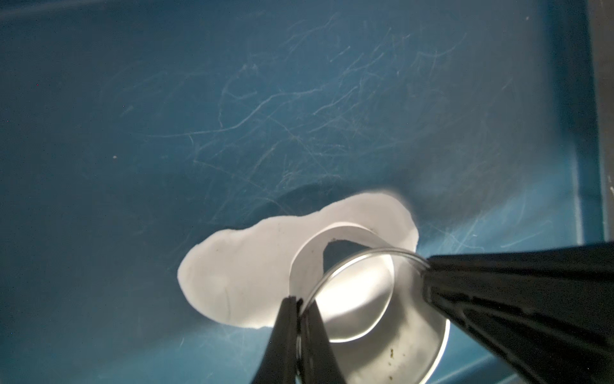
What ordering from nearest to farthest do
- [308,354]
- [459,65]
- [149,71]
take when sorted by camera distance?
[308,354]
[149,71]
[459,65]

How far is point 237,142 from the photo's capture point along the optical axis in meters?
0.111

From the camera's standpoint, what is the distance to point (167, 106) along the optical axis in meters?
0.104

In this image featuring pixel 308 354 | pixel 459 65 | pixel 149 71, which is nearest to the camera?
pixel 308 354

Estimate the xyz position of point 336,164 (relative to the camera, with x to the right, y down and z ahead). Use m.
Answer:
(0.020, -0.012, 0.121)

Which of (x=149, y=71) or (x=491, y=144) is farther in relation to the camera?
(x=491, y=144)

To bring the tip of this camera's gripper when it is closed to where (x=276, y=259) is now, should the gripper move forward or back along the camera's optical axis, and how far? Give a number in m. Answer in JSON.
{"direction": "forward", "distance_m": 0.023}

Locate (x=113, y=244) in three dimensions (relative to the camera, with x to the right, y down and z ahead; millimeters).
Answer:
(-91, 26, 105)

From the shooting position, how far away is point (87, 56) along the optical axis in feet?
0.319

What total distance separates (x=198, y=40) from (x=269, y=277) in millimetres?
119

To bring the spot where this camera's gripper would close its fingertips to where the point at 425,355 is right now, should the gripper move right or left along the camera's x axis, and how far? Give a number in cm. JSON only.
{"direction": "right", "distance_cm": 6.2}

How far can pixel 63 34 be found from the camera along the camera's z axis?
9.5cm

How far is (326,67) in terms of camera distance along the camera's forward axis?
0.382ft

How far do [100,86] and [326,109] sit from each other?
0.108 m

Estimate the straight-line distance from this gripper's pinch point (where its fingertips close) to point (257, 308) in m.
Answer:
0.036

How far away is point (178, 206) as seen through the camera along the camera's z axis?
0.108 m

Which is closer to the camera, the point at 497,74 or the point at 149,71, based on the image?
the point at 149,71

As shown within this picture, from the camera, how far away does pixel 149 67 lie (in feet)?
0.334

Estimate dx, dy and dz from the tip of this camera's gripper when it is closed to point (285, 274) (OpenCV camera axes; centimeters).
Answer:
(-0.9, -0.5, 2.4)

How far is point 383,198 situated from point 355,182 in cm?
2.0

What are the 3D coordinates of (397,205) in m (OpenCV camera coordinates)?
(0.059, 0.010, 0.129)

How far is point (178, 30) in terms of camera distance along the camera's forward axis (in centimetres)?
10.3

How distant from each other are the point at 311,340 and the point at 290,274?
0.170 ft

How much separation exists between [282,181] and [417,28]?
11.4 cm

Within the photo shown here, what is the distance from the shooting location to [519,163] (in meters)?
0.144

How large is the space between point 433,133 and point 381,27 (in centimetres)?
6.5

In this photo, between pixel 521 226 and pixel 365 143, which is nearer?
pixel 365 143
